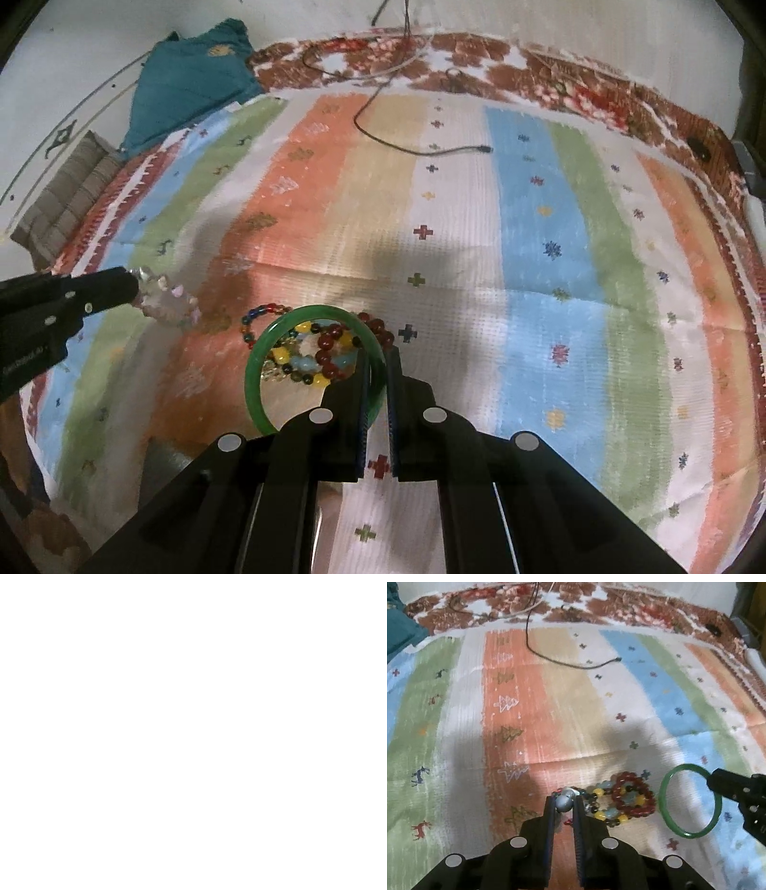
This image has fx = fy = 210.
Query: the striped bedspread at x=458, y=739 vs the surface at x=686, y=855, which is further away
Reply in plain English.
Result: The more distant is the striped bedspread at x=458, y=739.
Query: What's the camera depth reading for the surface at x=478, y=663? Measure in inches. No need to be exact. Reply in plain English.
Result: Estimated at 15 inches.
Query: Out of the surface at x=430, y=633 and the surface at x=647, y=598, which one is the farther away? Reply in plain English.
Result: the surface at x=647, y=598
